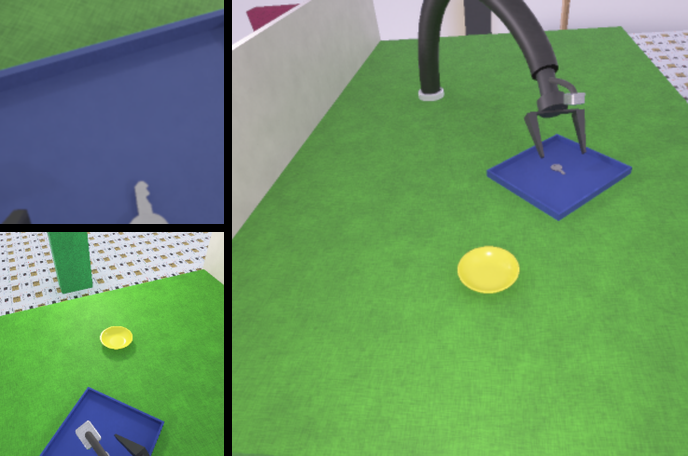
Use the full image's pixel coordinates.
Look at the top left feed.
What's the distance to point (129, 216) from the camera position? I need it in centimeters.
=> 14.8 cm
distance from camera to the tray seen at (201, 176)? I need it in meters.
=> 0.160 m
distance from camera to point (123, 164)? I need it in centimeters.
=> 16.3 cm
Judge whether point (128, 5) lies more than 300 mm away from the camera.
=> No
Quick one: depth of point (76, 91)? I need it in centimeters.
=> 18.8 cm
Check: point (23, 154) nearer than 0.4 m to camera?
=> Yes
